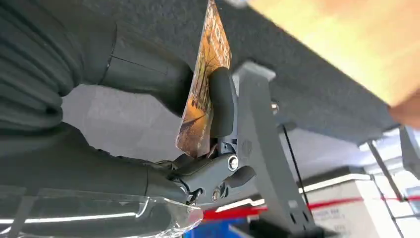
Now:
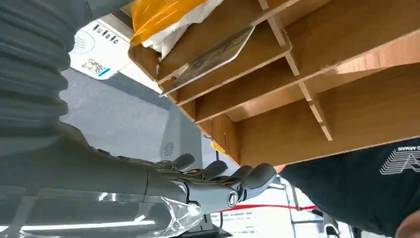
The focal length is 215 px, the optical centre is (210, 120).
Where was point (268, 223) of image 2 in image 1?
[362, 221]
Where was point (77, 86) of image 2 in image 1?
[145, 105]
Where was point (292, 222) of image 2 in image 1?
[394, 218]
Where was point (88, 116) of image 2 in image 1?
[158, 133]
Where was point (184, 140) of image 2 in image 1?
[261, 135]
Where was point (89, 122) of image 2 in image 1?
[160, 138]
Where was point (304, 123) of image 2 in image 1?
out of view
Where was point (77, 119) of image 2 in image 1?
[149, 137]
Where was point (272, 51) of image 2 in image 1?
out of view
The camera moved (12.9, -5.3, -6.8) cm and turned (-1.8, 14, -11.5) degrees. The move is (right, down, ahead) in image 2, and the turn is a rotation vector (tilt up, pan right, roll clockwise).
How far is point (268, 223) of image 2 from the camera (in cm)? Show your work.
In image 1: (362, 221)
Lens distortion: small
Corrected for the turn = (362, 221) rotated by (1.8, -14, 11.5) degrees = (274, 222)
Shift in x = 274 - 268 = 6 px, too small to triangulate
Depth ~ 479.8 cm
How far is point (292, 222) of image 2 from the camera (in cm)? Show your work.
In image 1: (394, 218)
Lens distortion: small
Corrected for the turn = (394, 218) rotated by (1.8, -14, 11.5) degrees = (298, 221)
Shift in x = 298 - 292 = 6 px, too small to triangulate
Depth ~ 541.9 cm
